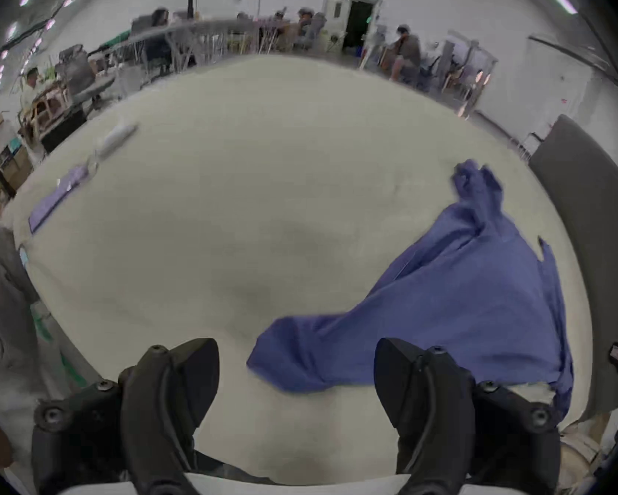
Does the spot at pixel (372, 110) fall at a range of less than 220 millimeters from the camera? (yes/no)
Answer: No
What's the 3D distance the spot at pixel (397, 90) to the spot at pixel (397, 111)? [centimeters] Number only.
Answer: 38.1
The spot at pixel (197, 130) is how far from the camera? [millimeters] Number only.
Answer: 326
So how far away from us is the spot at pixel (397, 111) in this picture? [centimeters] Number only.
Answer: 52.1
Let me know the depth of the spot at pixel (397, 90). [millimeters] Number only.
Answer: 727
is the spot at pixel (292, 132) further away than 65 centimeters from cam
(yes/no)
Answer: No
